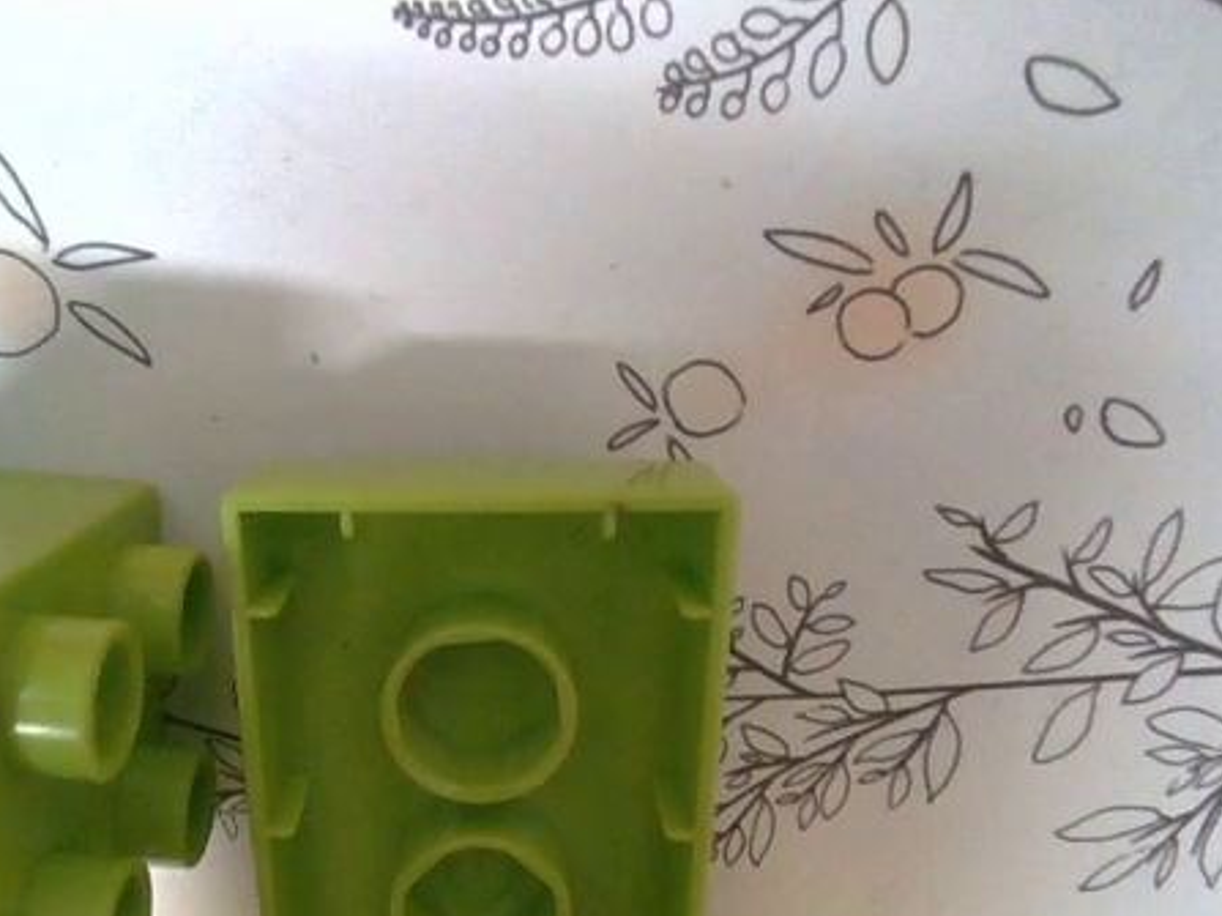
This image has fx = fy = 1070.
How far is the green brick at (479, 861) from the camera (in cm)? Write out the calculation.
Real span ≈ 3.2 cm
Edges: (258, 861), (703, 861)
Span in pixels = 703 - 258 = 445 px
Depth = focal length × real span / span in pixels = 1070 × 3.2 / 445 = 7.7 cm
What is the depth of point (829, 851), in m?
0.089
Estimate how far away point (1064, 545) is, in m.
0.079
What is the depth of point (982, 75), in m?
0.070
